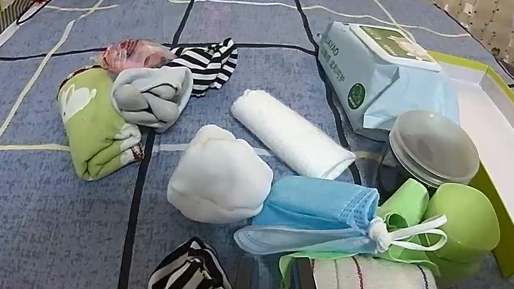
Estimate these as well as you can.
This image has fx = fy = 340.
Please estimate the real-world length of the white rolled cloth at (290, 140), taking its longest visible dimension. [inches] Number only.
4.1

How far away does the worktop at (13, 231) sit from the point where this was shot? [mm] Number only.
194

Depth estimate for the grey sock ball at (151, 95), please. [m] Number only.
0.222

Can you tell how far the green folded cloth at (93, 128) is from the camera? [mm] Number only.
226

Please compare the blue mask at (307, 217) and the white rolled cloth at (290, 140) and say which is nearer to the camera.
blue mask

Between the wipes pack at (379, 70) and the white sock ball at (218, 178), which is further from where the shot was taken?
wipes pack

